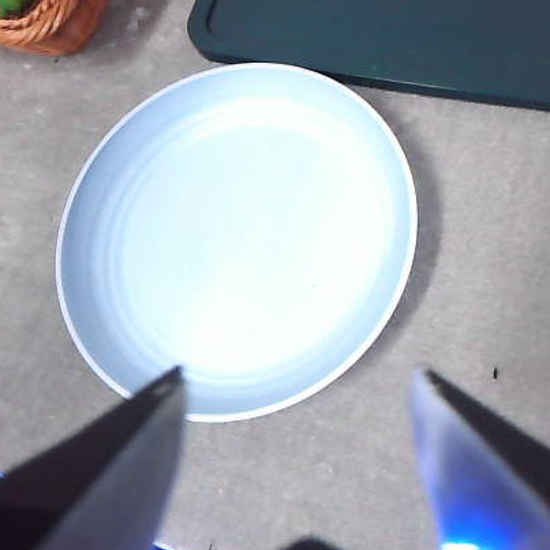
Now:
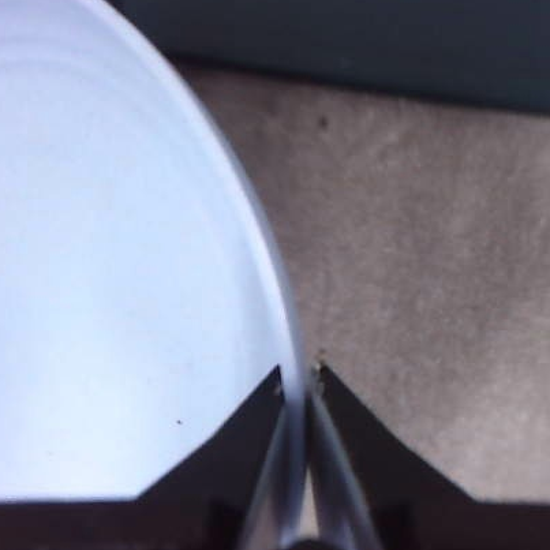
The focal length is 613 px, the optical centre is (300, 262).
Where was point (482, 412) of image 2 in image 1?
[468, 303]
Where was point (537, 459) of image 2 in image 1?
[507, 334]
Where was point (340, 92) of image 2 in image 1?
[370, 89]
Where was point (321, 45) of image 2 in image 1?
[358, 57]
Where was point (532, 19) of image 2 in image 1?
[505, 45]
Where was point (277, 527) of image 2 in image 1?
on the gripper
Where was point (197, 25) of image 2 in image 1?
[268, 42]
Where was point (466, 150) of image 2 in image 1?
[459, 127]
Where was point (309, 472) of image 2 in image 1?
on the gripper
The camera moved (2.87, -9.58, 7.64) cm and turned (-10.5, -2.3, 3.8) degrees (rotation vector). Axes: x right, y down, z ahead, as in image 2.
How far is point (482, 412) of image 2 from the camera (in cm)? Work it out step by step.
Same point in image 1: (468, 303)
Lens distortion: small
With the camera's turn undone = (468, 303) rotated by (10.5, 2.3, -3.8) degrees = (495, 178)
Disparity in y = 178 - 412 = -234 px
Pixels from centre = 178 - 262 = -84 px
Depth = (focal length * move down - pixels from centre * move ahead) / disparity = (613 * (-9.58) - (-84) * 7.64) / (-234) = (-5872.54 - (-641.76)) / (-234) = -5230.78 / (-234) = 22.4 cm
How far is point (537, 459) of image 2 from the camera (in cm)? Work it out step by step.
Same point in image 1: (507, 334)
Lens distortion: small
With the camera's turn undone = (507, 334) rotated by (10.5, 2.3, -3.8) degrees = (535, 207)
Disparity in y = 207 - 459 = -252 px
Pixels from centre = 207 - 262 = -55 px
Depth = (focal length * move down - pixels from centre * move ahead) / disparity = (613 * (-9.58) - (-55) * 7.64) / (-252) = (-5872.54 - (-420.2)) / (-252) = -5452.34 / (-252) = 21.6 cm
